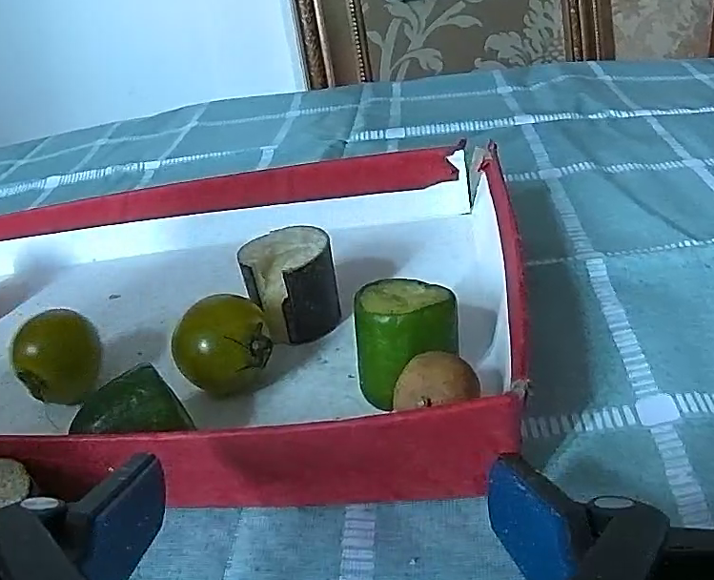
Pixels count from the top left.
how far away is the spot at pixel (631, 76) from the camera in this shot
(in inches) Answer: Around 22.1 inches.
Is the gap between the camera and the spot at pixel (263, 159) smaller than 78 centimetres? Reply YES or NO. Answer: YES
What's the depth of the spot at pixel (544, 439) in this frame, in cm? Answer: Close to 20.6 centimetres.
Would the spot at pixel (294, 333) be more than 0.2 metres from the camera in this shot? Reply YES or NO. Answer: YES
